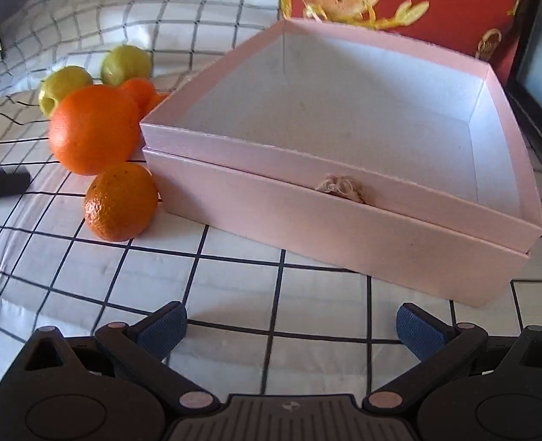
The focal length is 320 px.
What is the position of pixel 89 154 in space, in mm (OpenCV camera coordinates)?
(-125, -46, 192)

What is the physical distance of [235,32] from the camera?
1.073 ft

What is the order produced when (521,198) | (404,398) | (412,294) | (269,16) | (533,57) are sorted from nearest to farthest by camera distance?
1. (404,398)
2. (521,198)
3. (412,294)
4. (533,57)
5. (269,16)

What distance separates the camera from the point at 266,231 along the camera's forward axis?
170 mm

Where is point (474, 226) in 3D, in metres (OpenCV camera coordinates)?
(0.083, 0.002, 0.112)

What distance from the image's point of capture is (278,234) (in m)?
0.168

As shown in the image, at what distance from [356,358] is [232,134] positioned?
7.06 inches

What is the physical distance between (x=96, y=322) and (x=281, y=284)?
106mm

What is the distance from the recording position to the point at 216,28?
1.061ft

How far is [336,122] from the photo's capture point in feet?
0.820

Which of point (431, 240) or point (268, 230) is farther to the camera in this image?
point (268, 230)

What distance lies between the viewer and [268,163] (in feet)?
0.444

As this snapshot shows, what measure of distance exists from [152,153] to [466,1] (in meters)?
0.279

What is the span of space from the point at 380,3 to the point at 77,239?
1.012 feet

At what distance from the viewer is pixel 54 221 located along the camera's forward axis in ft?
0.662

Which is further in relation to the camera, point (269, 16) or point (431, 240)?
point (269, 16)

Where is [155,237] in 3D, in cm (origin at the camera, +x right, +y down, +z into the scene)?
(-7.0, 1.0, 18.8)

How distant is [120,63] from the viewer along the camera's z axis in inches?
10.65

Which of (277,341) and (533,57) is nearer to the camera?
(277,341)

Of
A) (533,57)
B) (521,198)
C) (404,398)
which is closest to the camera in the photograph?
(404,398)

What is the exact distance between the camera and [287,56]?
0.902ft

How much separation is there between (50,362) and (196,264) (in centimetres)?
11.1
